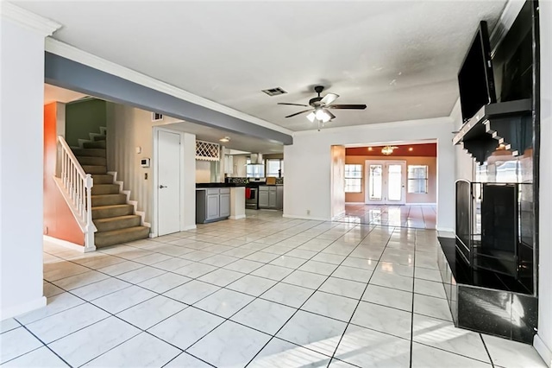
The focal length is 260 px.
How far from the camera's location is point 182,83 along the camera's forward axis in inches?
144

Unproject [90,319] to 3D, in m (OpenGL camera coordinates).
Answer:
(-1.52, -1.11, -2.11)

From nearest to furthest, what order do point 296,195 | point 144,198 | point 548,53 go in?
point 548,53 → point 144,198 → point 296,195

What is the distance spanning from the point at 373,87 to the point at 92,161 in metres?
6.20

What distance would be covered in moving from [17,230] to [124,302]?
1073 mm

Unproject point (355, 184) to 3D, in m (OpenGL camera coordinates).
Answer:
(3.68, -0.02, -11.88)

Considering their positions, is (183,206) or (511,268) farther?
(183,206)

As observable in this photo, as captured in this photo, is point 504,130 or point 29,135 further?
point 29,135

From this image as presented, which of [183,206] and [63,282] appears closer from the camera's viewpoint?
[63,282]

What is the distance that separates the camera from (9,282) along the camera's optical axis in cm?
212

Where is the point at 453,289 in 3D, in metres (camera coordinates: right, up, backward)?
(1.45, -0.86, -2.10)

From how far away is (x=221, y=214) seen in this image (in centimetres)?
718

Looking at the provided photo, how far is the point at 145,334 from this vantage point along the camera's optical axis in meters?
1.89

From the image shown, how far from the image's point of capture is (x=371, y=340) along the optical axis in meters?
1.83

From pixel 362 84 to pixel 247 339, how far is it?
11.3 ft

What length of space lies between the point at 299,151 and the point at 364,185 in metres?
5.69

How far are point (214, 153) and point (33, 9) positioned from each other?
237 inches

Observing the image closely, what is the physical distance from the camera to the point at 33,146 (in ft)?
7.43

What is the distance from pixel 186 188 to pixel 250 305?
409 centimetres

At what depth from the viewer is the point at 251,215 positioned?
8133mm

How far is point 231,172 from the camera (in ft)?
35.6

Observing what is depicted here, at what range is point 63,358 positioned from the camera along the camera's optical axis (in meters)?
1.65

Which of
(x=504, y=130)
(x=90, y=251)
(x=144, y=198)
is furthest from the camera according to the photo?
(x=144, y=198)
